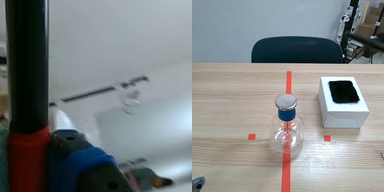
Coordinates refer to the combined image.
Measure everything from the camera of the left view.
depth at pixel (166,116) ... 266cm.
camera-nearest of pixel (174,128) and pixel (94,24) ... Pixel (94,24).
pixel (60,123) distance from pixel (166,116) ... 81cm.
